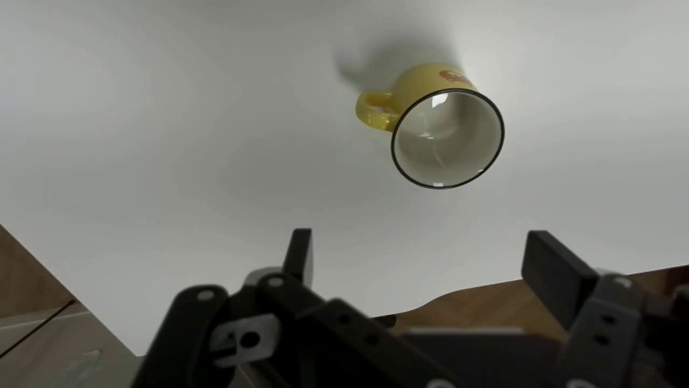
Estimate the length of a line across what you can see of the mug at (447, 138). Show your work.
Physical size ≈ 12.0 cm
Endpoints: (400, 76), (477, 177)
Apparent size = √((477 − 400)² + (177 − 76)²) = 127 px
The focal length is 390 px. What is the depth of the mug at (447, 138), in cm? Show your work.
Depth = focal length × physical size / apparent size = 390 × 12.0 / 127 = 36.9 cm
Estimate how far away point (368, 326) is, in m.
0.090
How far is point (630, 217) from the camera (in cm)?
50.8
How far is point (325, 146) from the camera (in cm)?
43.3
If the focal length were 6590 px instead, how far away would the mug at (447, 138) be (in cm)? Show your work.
Depth = focal length × physical size / apparent size = 6590 × 12.0 / 127 = 622.7 cm
